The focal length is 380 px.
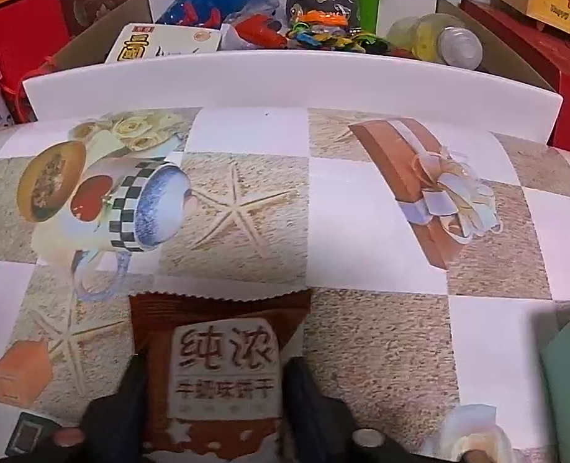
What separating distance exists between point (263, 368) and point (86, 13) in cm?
42.1

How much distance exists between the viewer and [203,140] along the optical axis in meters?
0.191

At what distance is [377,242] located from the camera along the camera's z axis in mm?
162

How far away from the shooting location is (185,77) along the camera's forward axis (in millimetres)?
230

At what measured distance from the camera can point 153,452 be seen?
8.5 cm

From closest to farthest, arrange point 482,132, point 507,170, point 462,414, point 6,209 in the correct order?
1. point 462,414
2. point 6,209
3. point 507,170
4. point 482,132

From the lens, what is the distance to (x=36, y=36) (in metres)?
0.298

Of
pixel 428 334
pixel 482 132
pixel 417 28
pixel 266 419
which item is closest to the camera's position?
pixel 266 419

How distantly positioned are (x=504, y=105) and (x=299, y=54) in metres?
0.149

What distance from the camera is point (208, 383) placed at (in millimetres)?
100

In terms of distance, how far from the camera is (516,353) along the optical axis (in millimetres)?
133

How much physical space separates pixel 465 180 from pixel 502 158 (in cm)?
4.2

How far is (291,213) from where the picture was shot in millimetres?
168

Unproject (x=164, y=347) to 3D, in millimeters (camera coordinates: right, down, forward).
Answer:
(-35, 35, 106)

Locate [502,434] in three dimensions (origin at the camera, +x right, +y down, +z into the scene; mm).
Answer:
(85, 71, 111)

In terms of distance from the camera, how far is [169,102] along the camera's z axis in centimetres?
23.9

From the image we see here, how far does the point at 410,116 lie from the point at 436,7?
1.130 ft

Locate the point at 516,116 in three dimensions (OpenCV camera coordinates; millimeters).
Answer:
(172, -85, 235)

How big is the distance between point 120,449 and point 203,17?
0.441 m

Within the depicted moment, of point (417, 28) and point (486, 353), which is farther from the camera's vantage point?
point (417, 28)

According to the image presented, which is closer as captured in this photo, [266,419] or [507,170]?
[266,419]
